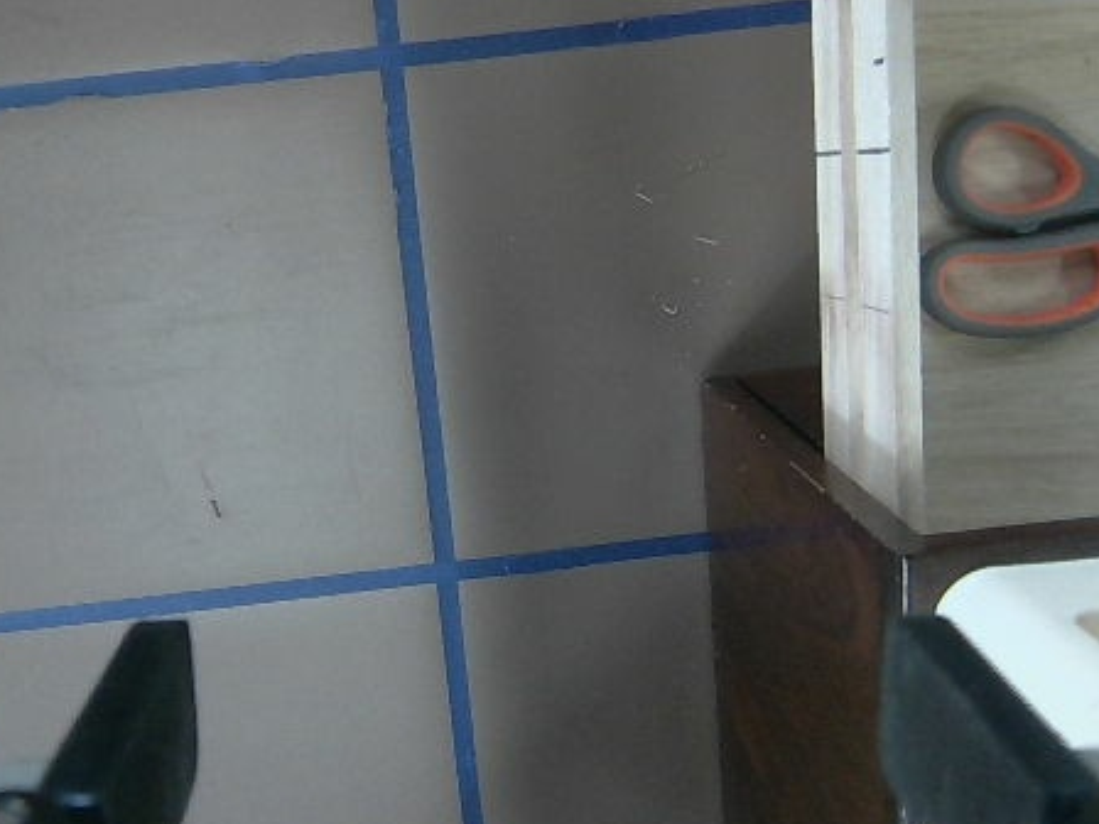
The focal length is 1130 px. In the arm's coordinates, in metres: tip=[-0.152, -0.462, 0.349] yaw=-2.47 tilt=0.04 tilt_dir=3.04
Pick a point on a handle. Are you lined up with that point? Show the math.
Handle: at (1038, 285)
Where the gripper would land: (450, 338)
Offset right in the picture ≈ 0.201 m
Offset up in the picture ≈ 0.036 m
Picture right, in the arm's axes = (cos(yaw), sin(yaw)) = (cos(-2.47), sin(-2.47)) = (-0.783, -0.622)
Picture up, in the arm's axes = (-sin(yaw), cos(yaw)) = (0.622, -0.783)
Move = offset right × picture right + offset up × picture up = 0.201 × (-0.783, -0.622) + 0.036 × (0.622, -0.783) = (-0.135, -0.153) m
New position = tip + move = (-0.152, -0.462) + (-0.135, -0.153) = (-0.287, -0.615) m
Length of the move = √((-0.135)² + (-0.153)²) = 0.204 m
Lined up (within 0.02 m)? 0.204 ≥ 0.02, so no
